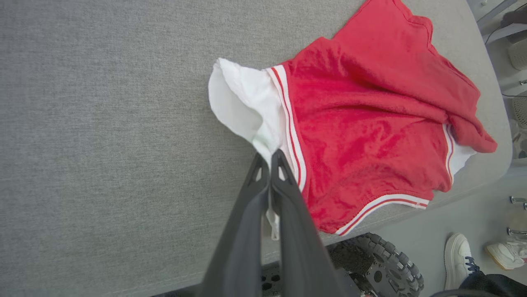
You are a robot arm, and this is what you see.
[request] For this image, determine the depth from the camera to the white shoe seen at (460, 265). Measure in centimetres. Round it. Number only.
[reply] 68
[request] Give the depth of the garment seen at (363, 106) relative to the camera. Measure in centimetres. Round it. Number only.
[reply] 22
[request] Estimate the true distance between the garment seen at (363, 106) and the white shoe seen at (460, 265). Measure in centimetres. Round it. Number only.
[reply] 90
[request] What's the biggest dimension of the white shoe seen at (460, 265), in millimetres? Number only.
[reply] 170
